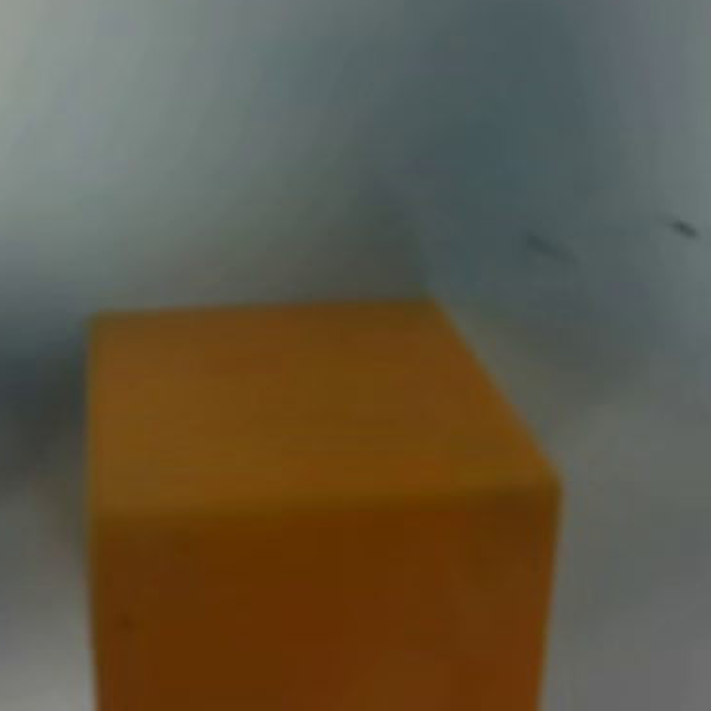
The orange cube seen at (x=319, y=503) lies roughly 2.9 cm from the fingertips.
